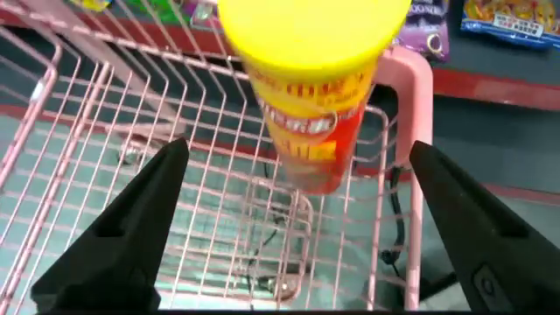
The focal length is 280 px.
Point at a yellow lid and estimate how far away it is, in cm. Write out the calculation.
Location: (308, 39)
Opposite edges: (229, 39), (391, 39)
Size in the image = 391 − 229 = 162 px
True size ≈ 5.7 cm
Depth = focal length × true size ÷ size in the image = 280 × 5.7 ÷ 162 = 9.9 cm
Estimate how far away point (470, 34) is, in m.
0.455
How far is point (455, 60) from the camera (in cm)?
44.5
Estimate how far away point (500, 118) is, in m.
0.871
